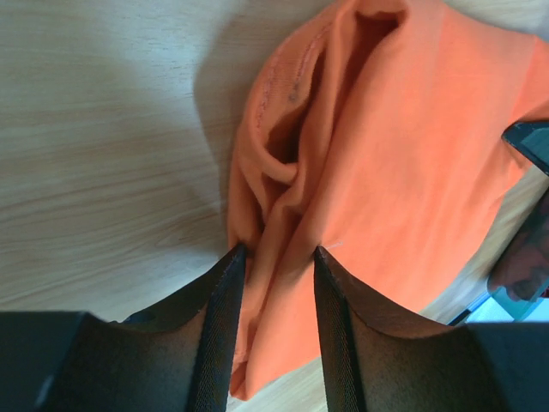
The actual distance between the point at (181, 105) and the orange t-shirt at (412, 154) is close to 12 cm.
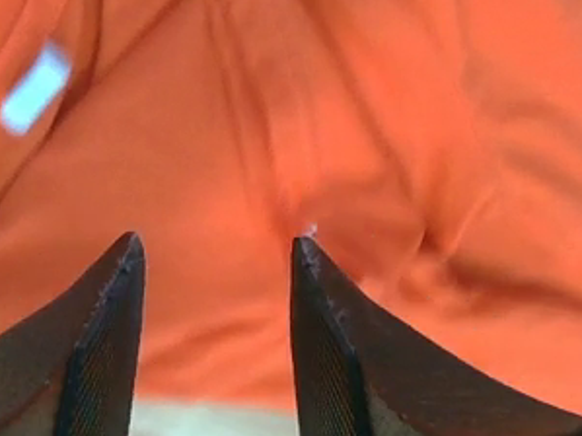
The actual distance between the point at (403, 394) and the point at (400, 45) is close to 20 cm.
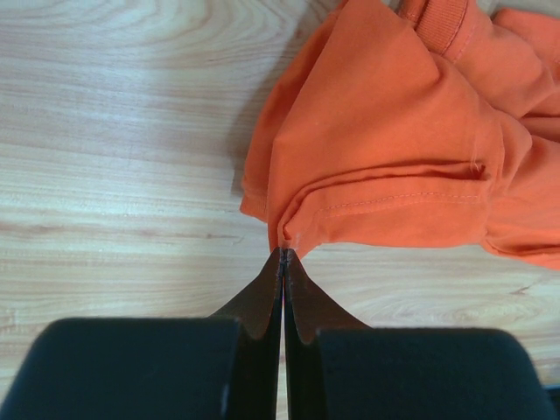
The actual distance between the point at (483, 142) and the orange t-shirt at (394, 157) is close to 5 cm.
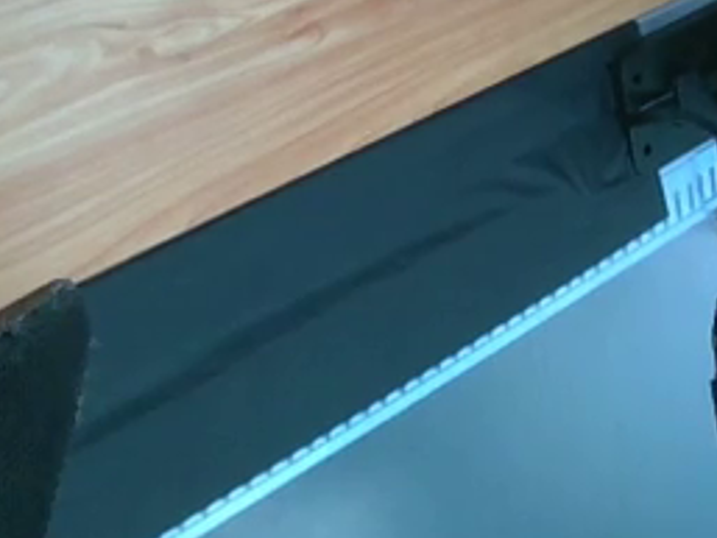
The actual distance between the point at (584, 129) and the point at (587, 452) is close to 19 cm.
